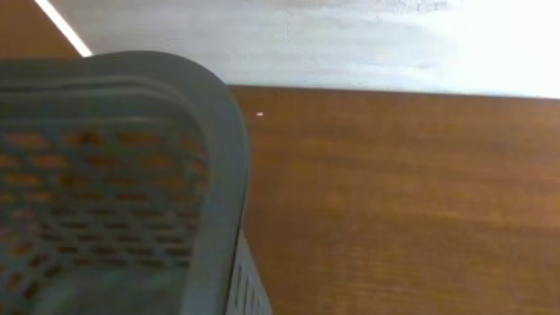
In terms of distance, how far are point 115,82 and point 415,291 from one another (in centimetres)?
31.7

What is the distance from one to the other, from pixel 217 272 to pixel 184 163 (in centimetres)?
12.5

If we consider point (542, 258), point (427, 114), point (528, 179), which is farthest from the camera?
point (427, 114)

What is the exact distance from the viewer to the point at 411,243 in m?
0.47

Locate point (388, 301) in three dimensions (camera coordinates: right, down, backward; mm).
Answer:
(101, 133, -446)

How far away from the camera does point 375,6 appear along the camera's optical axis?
47.4 centimetres

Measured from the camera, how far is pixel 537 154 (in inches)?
19.22

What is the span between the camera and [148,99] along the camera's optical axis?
27.4cm

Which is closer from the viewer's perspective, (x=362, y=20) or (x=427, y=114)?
(x=362, y=20)

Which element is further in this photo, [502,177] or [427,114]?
[427,114]

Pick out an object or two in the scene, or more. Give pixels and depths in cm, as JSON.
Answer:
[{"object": "grey basket", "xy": [217, 180], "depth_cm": 22.5}]

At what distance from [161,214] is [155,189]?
0.138 feet

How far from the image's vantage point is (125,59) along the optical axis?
0.913 ft

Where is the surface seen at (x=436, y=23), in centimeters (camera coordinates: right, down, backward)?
(15.1, -12.8, -47.2)

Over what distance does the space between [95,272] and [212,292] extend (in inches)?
14.07

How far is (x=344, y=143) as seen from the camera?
0.55 meters

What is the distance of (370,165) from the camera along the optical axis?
52.4 cm

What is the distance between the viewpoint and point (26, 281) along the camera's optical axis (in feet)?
1.61
